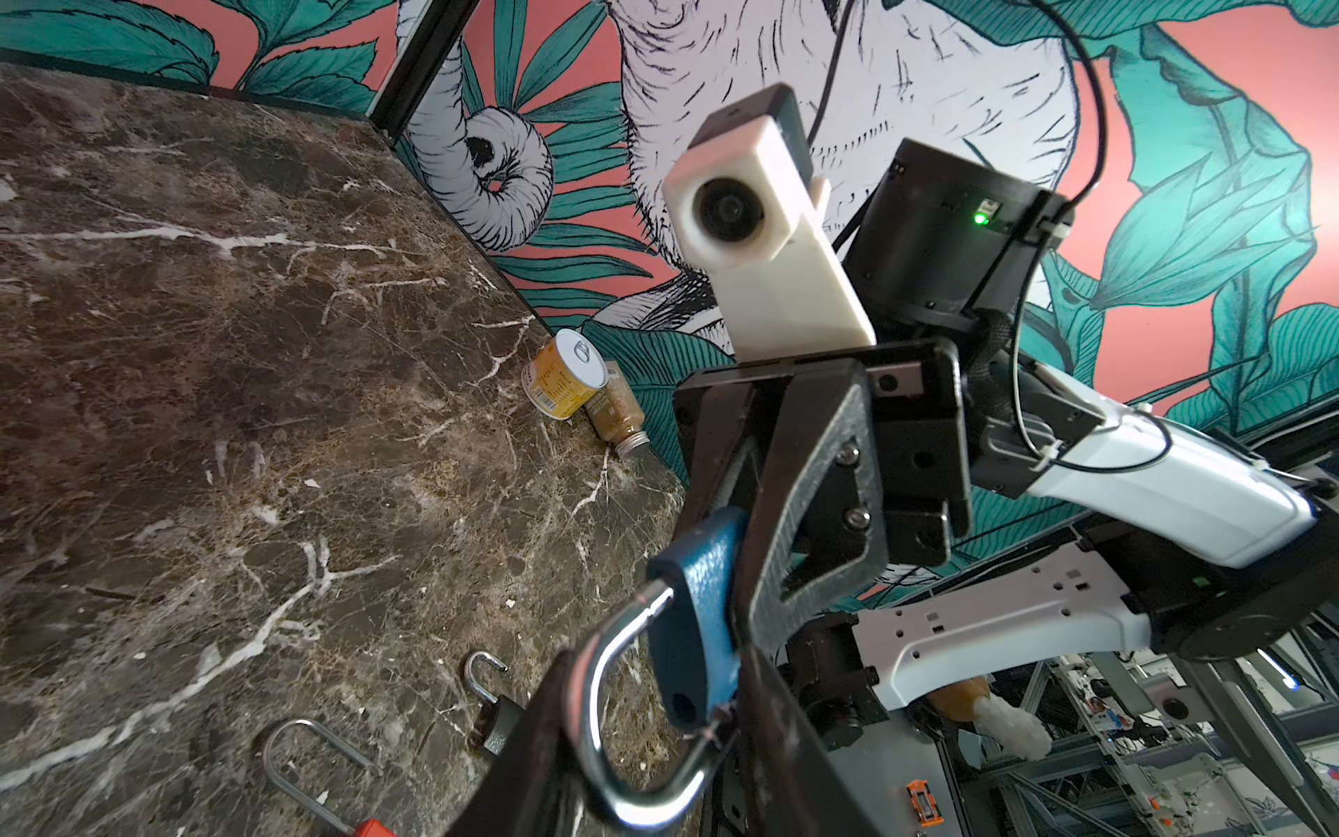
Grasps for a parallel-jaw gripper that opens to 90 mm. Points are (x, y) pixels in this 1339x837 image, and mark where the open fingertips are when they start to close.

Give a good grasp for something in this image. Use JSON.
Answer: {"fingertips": [[538, 344], [593, 406]]}

